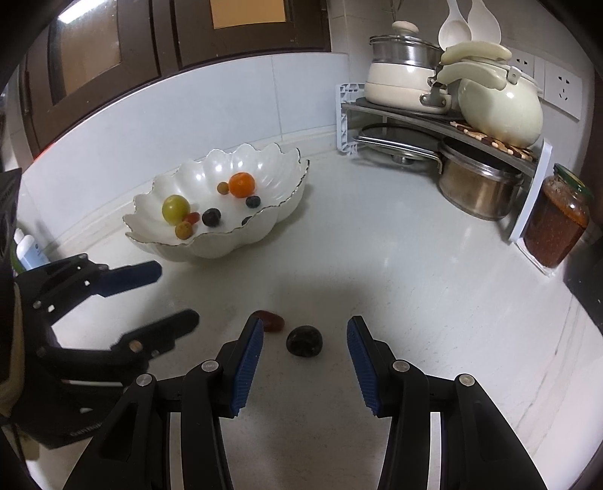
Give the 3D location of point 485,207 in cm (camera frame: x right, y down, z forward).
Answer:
(28.6, -8.2, 28.0)

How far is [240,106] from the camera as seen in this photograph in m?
0.366

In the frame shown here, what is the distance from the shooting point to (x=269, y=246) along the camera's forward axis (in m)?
0.285

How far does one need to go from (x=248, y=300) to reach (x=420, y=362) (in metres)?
0.175

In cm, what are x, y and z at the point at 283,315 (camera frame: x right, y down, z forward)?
(-2.0, 5.3, 21.6)

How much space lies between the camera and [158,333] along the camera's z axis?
0.342 feet

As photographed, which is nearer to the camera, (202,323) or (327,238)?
(202,323)

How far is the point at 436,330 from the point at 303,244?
17.9 cm

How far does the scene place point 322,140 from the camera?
1.579 ft

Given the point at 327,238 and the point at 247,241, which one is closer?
the point at 247,241

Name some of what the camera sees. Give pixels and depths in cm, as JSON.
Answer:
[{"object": "dark wrinkled fruit", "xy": [304, 340], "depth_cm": 17.3}, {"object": "white counter", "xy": [396, 264], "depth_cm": 24.8}, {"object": "green fruit", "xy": [176, 208], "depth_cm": 30.7}, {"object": "red date", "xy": [268, 320], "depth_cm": 19.8}, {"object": "scalloped white bowl", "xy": [263, 222], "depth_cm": 23.3}]

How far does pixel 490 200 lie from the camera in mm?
269

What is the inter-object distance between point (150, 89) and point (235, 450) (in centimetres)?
51.2

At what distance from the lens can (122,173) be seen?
32.4 centimetres

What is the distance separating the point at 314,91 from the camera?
16.03 inches

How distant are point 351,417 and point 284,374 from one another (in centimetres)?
6.5

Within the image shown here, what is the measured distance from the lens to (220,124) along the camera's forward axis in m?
0.373

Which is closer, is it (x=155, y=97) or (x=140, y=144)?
(x=155, y=97)
